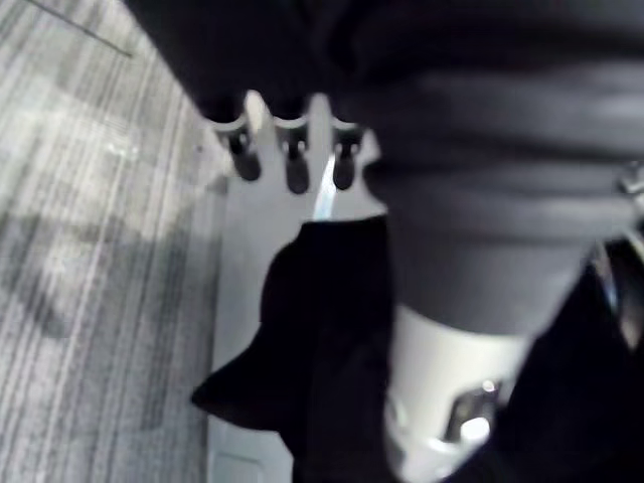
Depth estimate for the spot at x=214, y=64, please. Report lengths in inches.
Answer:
About 3.2 inches.
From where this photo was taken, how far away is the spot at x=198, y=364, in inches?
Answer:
It's about 12.5 inches away.
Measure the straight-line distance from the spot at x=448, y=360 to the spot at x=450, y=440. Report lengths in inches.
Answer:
About 1.2 inches apart.
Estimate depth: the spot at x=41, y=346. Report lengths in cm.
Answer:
The camera is 24.1 centimeters from the spot at x=41, y=346.
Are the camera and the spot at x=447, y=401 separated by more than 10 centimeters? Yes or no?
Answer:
No
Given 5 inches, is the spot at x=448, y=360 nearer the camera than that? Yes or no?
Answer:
Yes
